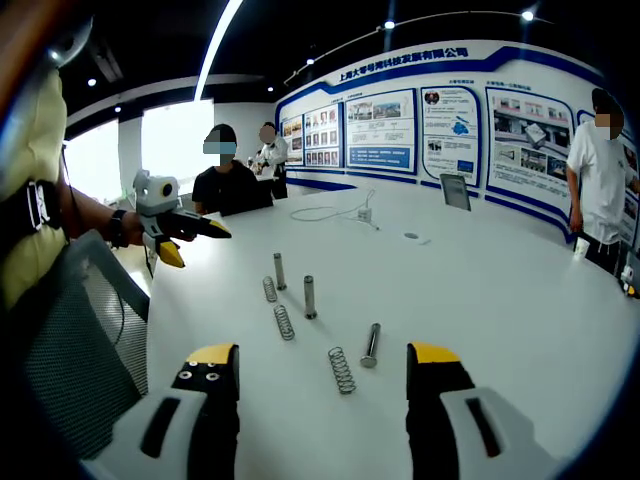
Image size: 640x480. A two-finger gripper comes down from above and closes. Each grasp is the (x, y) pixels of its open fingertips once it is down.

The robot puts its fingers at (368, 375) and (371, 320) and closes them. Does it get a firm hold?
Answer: Yes

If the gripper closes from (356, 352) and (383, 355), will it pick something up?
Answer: Yes

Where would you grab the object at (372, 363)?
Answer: [[358, 343], [387, 347]]

